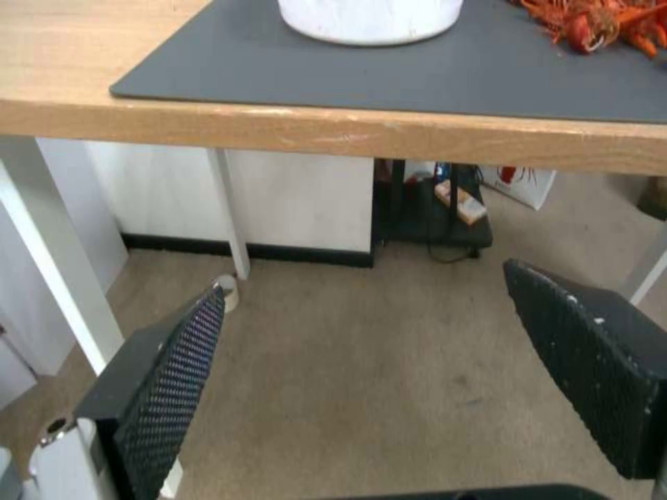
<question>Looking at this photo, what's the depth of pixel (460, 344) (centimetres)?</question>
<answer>101.3</answer>
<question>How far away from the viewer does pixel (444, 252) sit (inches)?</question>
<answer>48.0</answer>
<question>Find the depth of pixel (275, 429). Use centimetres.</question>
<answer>84.0</answer>
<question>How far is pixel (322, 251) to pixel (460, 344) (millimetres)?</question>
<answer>487</answer>
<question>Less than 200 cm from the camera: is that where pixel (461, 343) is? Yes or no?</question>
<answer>yes</answer>
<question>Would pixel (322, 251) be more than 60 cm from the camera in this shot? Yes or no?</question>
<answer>yes</answer>
